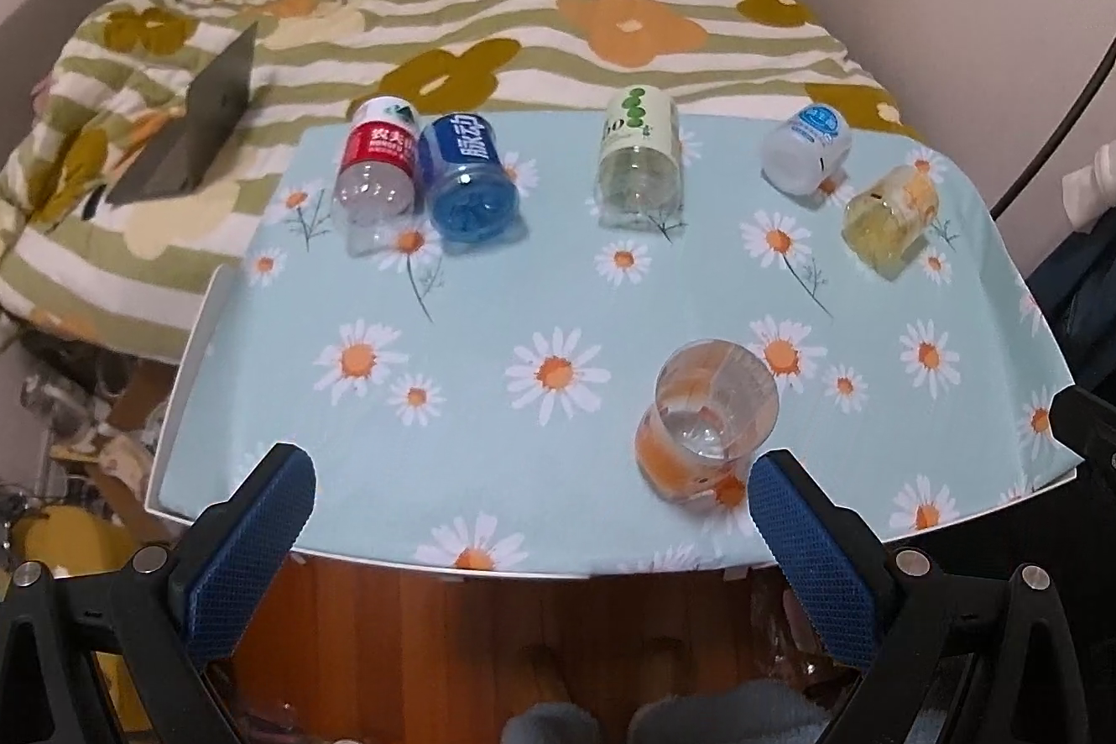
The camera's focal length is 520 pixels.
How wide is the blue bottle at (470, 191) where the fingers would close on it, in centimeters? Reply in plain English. The width across the blue bottle at (470, 191) works out to 5.6 centimeters.
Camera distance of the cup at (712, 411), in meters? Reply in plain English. The camera sees the cup at (712, 411) at a depth of 0.294 meters.
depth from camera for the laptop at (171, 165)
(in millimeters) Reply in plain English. The laptop at (171, 165) has a depth from the camera of 751 millimeters.
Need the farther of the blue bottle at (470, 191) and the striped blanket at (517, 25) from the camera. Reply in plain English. From the camera's viewpoint, the farther of the blue bottle at (470, 191) and the striped blanket at (517, 25) is the striped blanket.
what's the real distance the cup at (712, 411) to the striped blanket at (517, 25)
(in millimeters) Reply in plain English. The actual distance between the cup at (712, 411) and the striped blanket at (517, 25) is close to 799 millimeters.
